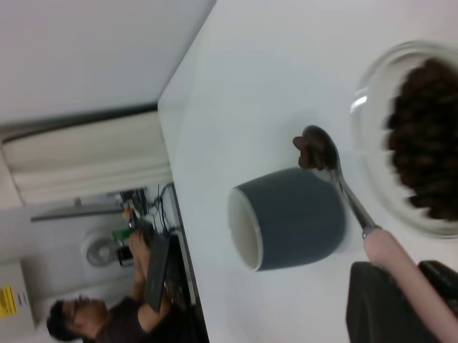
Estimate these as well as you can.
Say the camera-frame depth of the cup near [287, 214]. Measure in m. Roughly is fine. 0.36 m from the camera.
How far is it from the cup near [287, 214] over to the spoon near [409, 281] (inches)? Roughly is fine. About 10 in apart.
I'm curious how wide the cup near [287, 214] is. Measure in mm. The cup near [287, 214]: about 109 mm.
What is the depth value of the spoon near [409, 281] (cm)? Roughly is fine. 12 cm.
